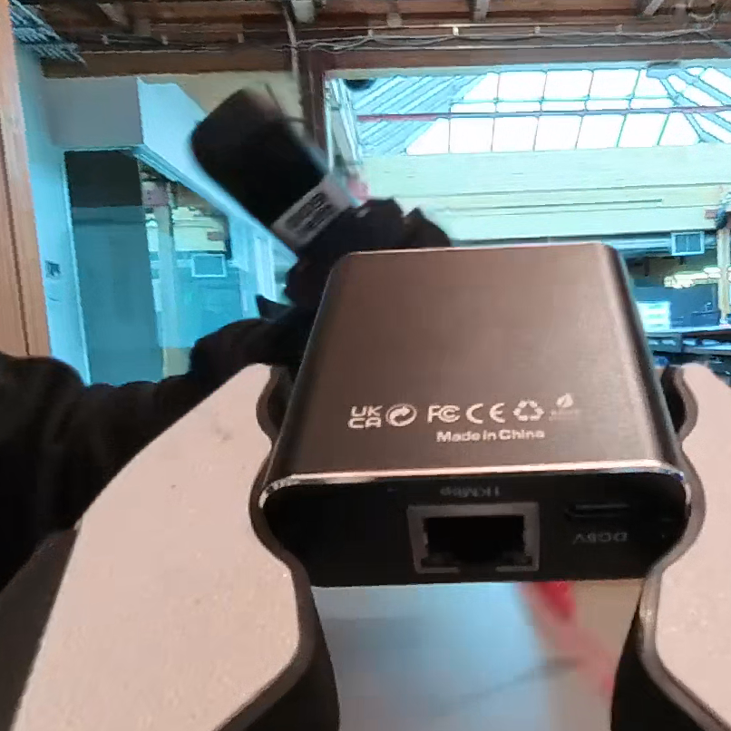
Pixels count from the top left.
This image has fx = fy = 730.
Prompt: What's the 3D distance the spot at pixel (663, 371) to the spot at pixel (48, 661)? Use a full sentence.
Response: Taking depth into account, the spot at pixel (663, 371) and the spot at pixel (48, 661) are 9.6 cm apart.

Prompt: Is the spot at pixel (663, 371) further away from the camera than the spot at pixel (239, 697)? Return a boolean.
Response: true

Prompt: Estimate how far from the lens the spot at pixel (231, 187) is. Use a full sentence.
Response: Looking through the camera, the spot at pixel (231, 187) is about 34.8 cm away.

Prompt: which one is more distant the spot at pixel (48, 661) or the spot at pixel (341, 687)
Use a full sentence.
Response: Comparing how far the spot at pixel (48, 661) and the spot at pixel (341, 687) are from the camera, the farther is the spot at pixel (341, 687).

